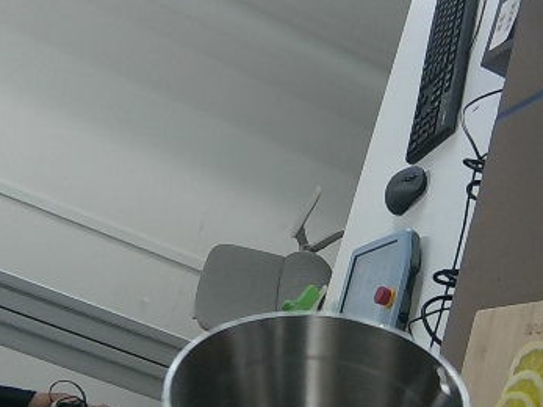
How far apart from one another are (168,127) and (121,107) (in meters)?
0.19

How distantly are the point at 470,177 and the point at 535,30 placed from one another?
0.937 ft

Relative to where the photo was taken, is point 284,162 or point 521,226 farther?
point 284,162

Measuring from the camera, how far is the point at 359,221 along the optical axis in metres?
1.47

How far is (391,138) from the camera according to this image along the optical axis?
4.876 feet

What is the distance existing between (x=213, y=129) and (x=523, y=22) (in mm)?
2009

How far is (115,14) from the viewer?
2.83m

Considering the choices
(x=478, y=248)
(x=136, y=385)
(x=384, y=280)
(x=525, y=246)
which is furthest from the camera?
(x=384, y=280)

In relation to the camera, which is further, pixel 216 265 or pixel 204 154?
pixel 204 154

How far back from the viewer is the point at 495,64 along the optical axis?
3.403 feet

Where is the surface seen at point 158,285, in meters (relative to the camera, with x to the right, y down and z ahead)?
(-0.409, 0.298, 2.618)

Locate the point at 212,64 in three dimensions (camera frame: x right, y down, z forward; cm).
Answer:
(-23.7, -54.9, 290.5)

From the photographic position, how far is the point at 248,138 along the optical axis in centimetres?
287.5

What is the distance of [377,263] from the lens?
47.93 inches

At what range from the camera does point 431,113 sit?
4.245ft

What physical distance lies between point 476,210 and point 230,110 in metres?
2.13

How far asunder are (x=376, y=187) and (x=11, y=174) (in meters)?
1.57

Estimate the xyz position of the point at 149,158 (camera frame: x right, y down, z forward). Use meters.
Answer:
(-0.459, -0.167, 2.730)

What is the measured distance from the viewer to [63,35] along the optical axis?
2.75m

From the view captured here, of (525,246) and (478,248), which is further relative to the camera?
(478,248)

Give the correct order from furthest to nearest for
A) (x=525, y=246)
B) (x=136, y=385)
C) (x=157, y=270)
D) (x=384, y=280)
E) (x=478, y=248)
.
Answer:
(x=157, y=270)
(x=384, y=280)
(x=478, y=248)
(x=525, y=246)
(x=136, y=385)

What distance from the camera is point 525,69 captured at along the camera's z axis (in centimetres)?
85.1

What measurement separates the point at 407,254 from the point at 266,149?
180.2 cm
